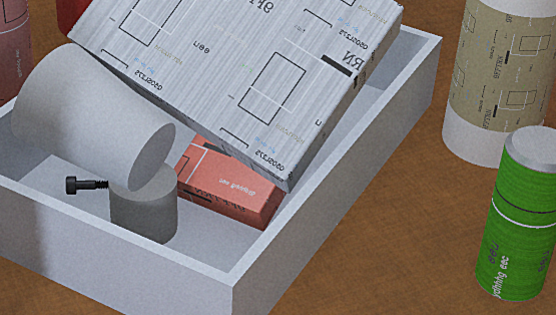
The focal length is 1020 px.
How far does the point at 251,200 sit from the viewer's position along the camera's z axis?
31.75 inches

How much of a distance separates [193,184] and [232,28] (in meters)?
0.132

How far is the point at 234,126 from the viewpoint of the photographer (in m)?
0.763

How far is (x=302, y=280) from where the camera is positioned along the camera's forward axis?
78.8 centimetres

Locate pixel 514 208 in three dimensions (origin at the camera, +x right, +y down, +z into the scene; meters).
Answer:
(0.168, 0.036, 0.726)

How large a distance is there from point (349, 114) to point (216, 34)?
0.727ft

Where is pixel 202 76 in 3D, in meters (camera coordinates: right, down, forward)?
(-0.057, -0.061, 0.772)

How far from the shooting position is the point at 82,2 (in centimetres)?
101.1

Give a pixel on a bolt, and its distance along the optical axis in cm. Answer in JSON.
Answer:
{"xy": [83, 185], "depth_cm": 84.3}

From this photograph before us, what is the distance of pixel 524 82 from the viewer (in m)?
0.857

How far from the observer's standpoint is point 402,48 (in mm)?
960

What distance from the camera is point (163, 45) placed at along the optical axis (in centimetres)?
77.9

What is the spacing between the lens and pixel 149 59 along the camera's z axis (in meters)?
0.778

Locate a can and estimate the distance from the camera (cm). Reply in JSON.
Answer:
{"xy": [526, 212], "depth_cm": 72.3}
